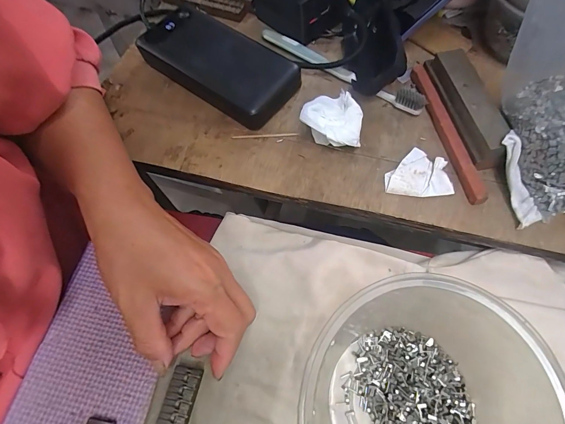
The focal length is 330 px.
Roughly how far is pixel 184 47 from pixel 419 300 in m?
0.305

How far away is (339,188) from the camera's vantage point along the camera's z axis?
26.9 centimetres

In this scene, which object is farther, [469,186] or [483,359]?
[469,186]

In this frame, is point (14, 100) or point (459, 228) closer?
point (14, 100)

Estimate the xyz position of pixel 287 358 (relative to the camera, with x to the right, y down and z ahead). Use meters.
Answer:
(0.005, 0.107, 0.240)

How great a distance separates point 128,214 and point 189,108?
0.144 m

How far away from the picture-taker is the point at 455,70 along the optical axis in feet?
0.892

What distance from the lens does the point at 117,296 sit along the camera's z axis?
0.211 meters

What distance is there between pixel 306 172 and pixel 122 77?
0.712 ft

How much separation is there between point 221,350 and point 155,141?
0.194 meters

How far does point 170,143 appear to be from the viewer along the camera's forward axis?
1.007 feet

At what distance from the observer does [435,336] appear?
23.4cm

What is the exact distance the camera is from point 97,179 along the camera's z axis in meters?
0.222

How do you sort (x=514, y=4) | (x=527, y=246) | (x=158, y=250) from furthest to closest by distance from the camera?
(x=514, y=4), (x=527, y=246), (x=158, y=250)

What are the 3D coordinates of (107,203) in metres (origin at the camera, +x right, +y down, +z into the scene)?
(-0.108, -0.005, 0.215)

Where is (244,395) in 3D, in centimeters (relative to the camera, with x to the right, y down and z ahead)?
(-2.6, 12.8, 23.3)

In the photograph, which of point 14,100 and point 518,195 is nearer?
point 14,100

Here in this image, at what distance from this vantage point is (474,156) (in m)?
0.256

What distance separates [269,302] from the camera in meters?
0.256

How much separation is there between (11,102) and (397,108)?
0.283m

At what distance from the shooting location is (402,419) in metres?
0.217

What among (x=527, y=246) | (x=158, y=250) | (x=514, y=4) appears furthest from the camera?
(x=514, y=4)

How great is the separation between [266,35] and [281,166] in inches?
6.29
